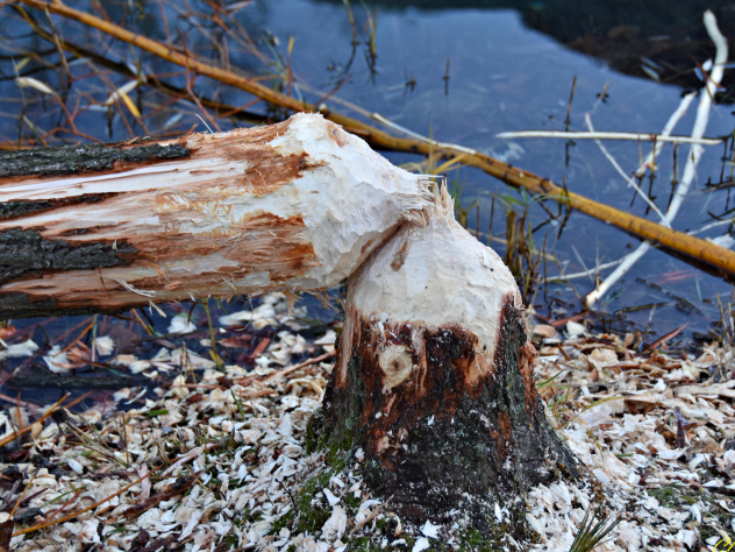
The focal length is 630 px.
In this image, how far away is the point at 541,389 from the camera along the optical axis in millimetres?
2259

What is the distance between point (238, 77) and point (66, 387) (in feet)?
8.13

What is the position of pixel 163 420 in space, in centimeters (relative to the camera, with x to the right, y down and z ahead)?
(-78, 55, 240)

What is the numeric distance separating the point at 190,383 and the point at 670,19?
16.7 feet

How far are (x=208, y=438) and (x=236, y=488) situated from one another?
0.36 m

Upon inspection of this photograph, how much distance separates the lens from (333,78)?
16.4ft

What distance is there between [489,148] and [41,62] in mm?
3468

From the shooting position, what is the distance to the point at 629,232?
12.4 ft

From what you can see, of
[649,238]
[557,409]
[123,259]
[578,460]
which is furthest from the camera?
[649,238]

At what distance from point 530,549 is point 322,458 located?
1.89ft

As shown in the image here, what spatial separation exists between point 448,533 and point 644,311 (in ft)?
7.49

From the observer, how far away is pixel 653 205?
387cm

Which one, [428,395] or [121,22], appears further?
[121,22]

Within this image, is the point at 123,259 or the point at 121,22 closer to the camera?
the point at 123,259

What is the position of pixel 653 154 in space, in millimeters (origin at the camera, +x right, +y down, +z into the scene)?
(1834, -781, 4034)

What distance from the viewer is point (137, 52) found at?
5.02m

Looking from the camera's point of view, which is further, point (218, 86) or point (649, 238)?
point (218, 86)

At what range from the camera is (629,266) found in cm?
358

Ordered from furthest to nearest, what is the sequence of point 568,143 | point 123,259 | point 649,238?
point 568,143 → point 649,238 → point 123,259

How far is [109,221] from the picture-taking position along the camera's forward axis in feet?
4.80

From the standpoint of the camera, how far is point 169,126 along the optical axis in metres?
4.47

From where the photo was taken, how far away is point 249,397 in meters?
2.43

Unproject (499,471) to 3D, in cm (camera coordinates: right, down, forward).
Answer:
(33, 49, 158)
